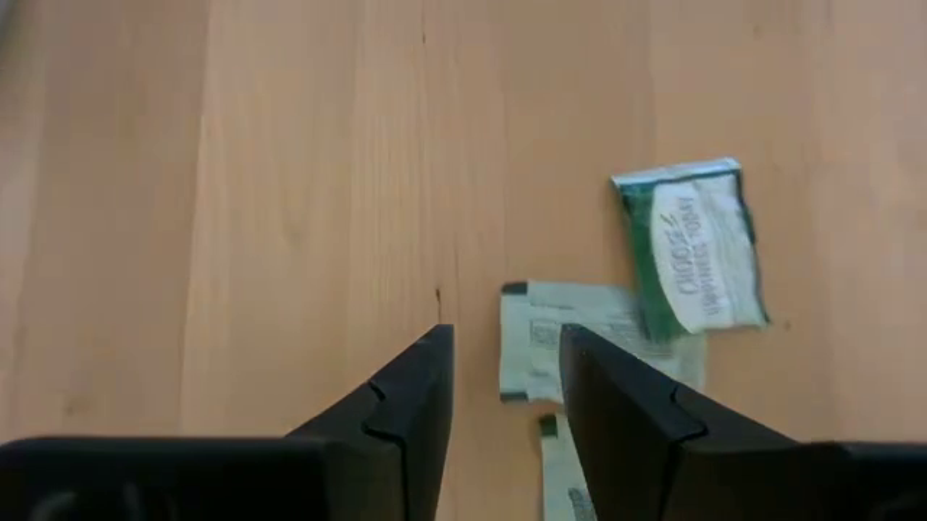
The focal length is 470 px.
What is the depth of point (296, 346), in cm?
13.6
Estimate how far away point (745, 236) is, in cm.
13.9
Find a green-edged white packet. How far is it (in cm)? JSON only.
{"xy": [684, 203], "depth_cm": 13.9}
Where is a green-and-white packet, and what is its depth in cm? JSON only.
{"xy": [542, 304], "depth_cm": 13.6}
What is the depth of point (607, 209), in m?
0.142
